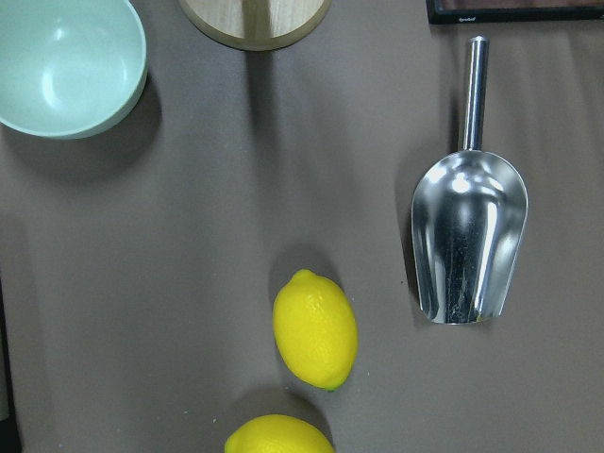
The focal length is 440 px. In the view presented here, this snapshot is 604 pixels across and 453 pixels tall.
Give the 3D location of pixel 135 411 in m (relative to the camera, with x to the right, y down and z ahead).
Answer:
(-0.137, 0.153, 0.357)

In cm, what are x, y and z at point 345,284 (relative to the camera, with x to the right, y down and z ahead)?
(3.7, 5.2, 38.2)

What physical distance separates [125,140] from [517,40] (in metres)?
0.379

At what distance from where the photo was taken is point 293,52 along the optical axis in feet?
1.321

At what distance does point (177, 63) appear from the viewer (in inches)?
15.50

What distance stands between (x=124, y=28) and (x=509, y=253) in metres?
0.369

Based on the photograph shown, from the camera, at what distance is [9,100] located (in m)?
0.347

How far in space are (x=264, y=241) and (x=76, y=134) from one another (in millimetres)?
168

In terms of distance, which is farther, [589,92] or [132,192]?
[589,92]

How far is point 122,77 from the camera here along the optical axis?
37.8 centimetres

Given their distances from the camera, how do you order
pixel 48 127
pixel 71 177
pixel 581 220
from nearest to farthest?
pixel 48 127 → pixel 71 177 → pixel 581 220

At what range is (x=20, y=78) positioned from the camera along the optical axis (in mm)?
360

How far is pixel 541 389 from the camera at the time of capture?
0.383m

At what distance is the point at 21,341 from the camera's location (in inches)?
14.06

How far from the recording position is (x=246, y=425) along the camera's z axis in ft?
1.087

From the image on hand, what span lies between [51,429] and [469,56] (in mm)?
457

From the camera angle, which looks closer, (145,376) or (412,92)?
(145,376)

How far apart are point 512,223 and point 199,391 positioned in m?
0.296

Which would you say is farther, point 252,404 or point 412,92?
point 412,92

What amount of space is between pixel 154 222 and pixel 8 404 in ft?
0.607

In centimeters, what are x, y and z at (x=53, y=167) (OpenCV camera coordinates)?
(-21.5, -5.0, 37.5)

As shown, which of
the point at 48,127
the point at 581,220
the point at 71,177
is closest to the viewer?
the point at 48,127

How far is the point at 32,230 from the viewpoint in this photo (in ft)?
1.207
